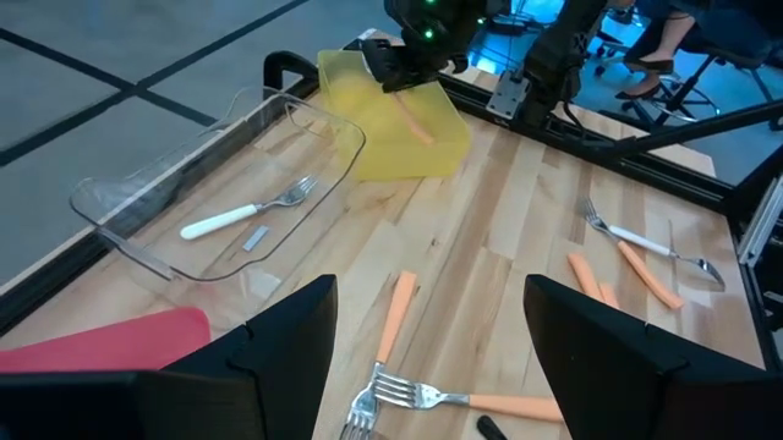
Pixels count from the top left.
* **forward gap from the gripper tips along the gripper's axis to the pale-handled fork at (231, 220):** 33.7 centimetres.
* **the pale-handled fork at (231, 220) lateral side vs the fingertips:** Left.
